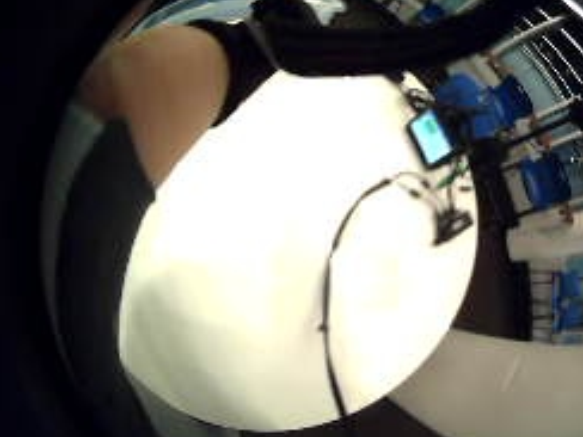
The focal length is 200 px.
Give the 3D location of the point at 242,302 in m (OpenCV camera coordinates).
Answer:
(-0.074, 0.113, 0.257)

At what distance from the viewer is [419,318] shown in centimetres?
27.6

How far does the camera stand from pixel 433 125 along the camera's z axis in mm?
308

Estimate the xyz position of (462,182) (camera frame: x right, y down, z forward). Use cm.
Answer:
(47.6, -11.0, 40.1)

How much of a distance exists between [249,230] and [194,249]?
3.49 inches

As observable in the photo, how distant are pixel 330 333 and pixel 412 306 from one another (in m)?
0.16

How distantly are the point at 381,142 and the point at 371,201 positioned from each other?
0.486ft

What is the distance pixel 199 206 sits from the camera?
0.28 metres

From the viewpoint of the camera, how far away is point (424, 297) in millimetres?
290

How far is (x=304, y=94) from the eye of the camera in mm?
358

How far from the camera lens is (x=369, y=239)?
12.10 inches

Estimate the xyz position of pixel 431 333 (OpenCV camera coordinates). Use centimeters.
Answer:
(25.8, 23.4, 27.0)

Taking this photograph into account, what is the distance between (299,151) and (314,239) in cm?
15.2

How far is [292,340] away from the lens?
0.25 m

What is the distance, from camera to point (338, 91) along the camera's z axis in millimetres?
380

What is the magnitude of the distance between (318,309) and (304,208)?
0.504 feet

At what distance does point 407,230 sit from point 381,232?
0.06 metres

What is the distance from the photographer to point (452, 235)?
301 mm
